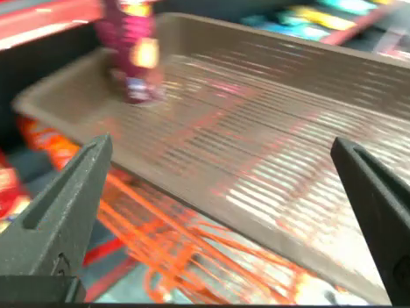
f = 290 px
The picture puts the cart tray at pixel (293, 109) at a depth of 47 cm.
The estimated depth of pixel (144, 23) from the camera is 44 cm.
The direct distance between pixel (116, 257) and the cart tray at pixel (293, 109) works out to 84 cm.
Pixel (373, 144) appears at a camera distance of 41 cm.
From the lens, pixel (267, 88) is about 51 cm away.
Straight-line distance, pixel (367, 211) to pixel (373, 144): 37 cm.
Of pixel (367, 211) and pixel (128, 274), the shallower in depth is pixel (367, 211).
